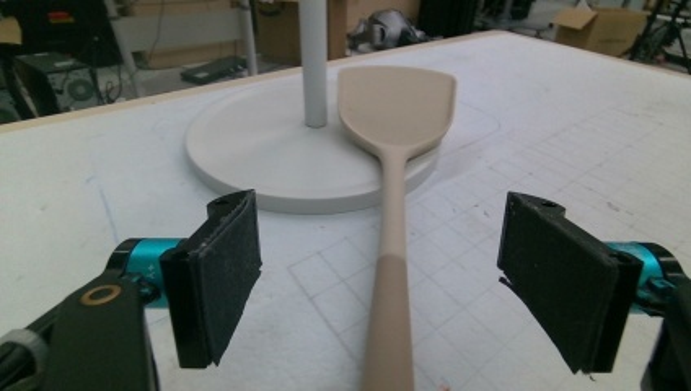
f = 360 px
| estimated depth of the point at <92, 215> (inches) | 8.8 |
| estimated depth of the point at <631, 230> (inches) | 8.9 |
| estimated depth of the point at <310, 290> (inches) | 7.2 |
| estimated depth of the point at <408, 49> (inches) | 21.0 |
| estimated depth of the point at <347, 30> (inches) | 96.8 |
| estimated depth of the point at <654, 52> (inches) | 97.3 |
